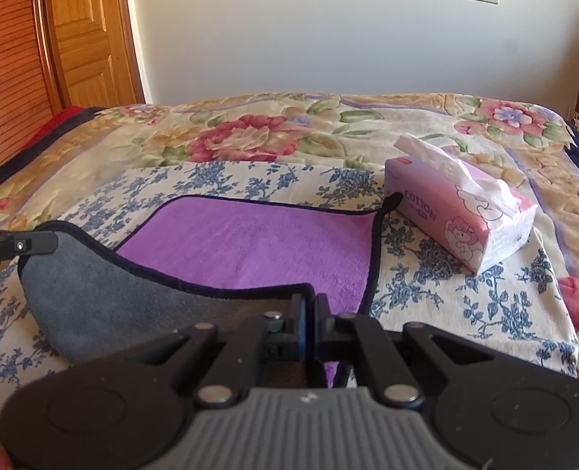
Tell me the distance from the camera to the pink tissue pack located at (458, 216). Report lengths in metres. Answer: 0.242 m
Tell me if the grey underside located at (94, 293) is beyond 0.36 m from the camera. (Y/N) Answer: N
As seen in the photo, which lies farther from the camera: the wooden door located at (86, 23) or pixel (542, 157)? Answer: The wooden door located at (86, 23)
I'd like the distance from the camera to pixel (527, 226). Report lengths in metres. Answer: 0.242 m
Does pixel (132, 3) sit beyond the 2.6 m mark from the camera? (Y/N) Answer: N
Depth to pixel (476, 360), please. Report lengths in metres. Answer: 0.065 m
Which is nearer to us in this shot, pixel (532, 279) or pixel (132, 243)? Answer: Pixel (532, 279)
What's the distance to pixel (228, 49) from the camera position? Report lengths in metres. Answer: 1.436 m
